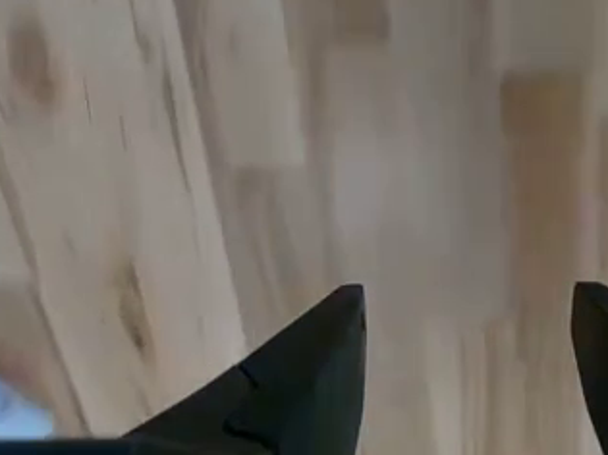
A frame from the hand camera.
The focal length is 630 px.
What's the range from the camera to point x=255, y=133? Roughly is fine.
Answer: roughly 28 cm
I need to know: is point x=91, y=2 over 20 cm from the camera?
Answer: yes
How far is it from point x=22, y=74 over to point x=91, y=2? Roughly is fine.
Answer: roughly 4 cm
Along the viewing direction, how far away is point x=22, y=74? Roughly is fine.
Answer: roughly 29 cm
Point x=298, y=214 is how far from the camera? Roughly is fine.
Answer: roughly 29 cm
Checking: how far is point x=454, y=247 from my camera right now? Roughly is fine.
Answer: roughly 29 cm
